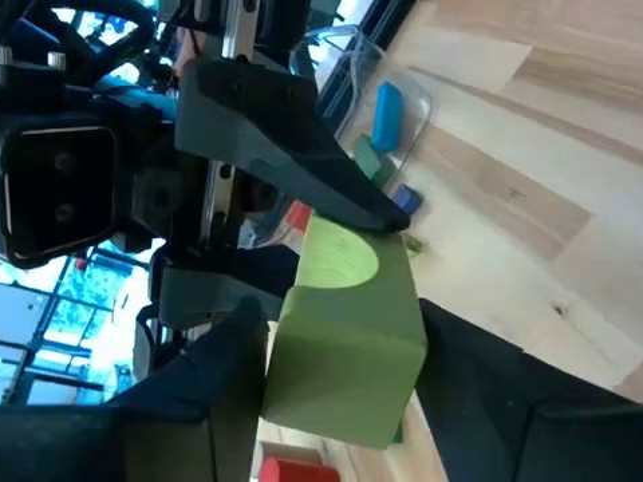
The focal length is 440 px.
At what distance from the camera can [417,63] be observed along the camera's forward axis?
483 millimetres

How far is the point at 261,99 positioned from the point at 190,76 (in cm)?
2.7

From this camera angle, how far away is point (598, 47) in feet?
0.998

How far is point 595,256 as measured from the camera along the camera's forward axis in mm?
258

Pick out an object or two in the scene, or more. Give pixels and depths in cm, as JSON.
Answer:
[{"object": "arch block", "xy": [344, 334], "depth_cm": 8.3}]

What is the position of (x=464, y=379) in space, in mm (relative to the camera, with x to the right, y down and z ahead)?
(25, 24, 77)

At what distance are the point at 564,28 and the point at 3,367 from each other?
4.492 m

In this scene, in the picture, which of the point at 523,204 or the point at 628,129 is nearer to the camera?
the point at 628,129

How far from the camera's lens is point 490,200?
0.334m

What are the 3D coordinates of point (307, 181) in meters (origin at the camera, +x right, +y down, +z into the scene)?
(-0.004, -0.018, 0.129)

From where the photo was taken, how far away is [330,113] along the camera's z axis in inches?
22.41

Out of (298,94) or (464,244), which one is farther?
(464,244)

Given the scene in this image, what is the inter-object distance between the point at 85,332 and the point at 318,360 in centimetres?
482.6

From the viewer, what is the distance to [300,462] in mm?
344

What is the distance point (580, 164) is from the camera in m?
0.285

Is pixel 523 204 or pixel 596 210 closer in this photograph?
pixel 596 210

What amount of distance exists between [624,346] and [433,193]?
0.638ft

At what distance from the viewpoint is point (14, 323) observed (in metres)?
3.733
